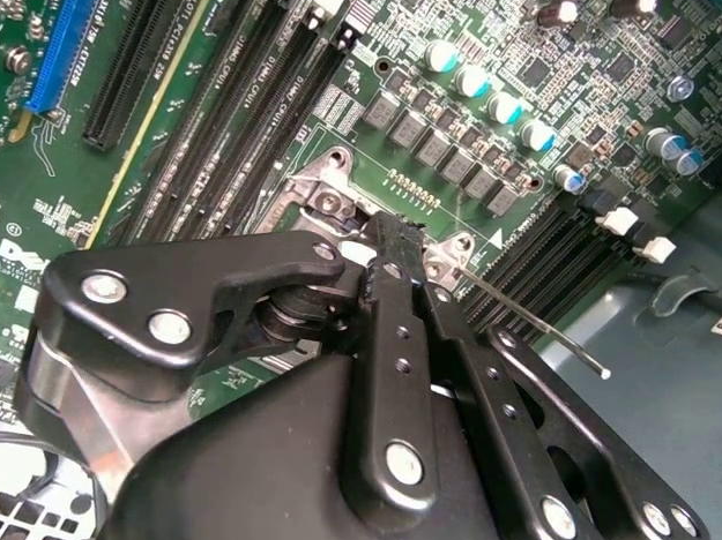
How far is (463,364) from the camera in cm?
9.5

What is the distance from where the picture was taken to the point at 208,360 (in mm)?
95

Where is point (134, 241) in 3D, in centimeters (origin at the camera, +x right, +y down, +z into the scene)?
(-8.2, -1.0, 16.4)

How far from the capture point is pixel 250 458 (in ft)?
0.20

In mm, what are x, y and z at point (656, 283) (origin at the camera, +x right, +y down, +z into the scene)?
(110, 5, 170)

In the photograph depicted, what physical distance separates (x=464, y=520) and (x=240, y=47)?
0.439 feet

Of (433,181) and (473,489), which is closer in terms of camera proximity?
(473,489)

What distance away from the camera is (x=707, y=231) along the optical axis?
16.1 cm

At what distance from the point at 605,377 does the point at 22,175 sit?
0.725 ft

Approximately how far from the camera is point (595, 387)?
0.571 ft

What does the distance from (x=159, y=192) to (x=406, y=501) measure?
134 millimetres

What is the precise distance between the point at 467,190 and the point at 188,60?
0.09 m

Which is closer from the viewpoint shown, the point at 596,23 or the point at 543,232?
the point at 596,23

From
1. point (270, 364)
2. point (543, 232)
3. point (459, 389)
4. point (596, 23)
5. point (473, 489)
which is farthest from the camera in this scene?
point (270, 364)

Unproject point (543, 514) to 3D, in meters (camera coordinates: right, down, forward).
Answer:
(0.026, 0.035, 0.065)

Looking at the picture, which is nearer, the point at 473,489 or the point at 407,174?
the point at 473,489

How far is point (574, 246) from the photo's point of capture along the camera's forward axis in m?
0.17

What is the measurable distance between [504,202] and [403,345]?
86 mm

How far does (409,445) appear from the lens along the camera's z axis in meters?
0.07

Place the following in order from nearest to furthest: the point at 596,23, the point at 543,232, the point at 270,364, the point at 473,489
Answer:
the point at 473,489 < the point at 596,23 < the point at 543,232 < the point at 270,364

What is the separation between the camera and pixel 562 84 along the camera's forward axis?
0.14 metres

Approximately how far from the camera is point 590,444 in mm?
95

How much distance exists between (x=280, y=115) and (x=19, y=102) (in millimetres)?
74
